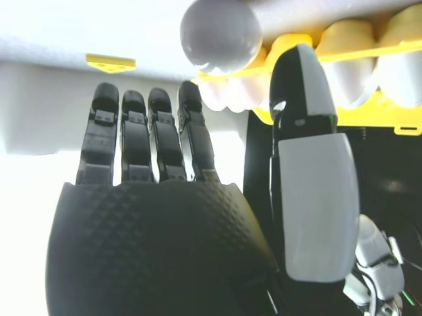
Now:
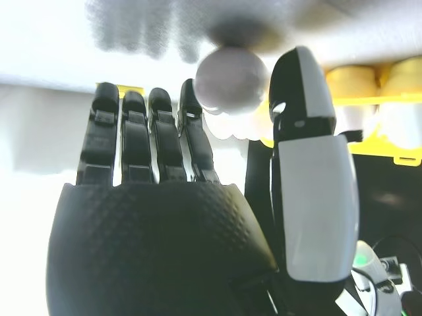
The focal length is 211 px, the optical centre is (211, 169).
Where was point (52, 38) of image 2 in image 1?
out of view
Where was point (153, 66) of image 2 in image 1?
[143, 29]
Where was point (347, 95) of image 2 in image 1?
[343, 49]
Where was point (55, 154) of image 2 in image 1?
[50, 133]
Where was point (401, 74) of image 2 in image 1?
[400, 23]
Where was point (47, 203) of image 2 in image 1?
[45, 182]
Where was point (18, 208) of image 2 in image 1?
[16, 187]
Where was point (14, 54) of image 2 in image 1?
out of view
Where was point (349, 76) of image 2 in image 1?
[344, 30]
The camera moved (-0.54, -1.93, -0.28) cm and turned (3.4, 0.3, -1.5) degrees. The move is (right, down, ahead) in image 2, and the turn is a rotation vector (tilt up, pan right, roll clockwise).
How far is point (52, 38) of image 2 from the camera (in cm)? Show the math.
In image 1: out of view, so can't triangulate
Depth ≈ 13.0 cm
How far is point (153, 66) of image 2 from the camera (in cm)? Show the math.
In image 1: (143, 29)
Lens distortion: too large to triangulate
Depth ≈ 18.3 cm
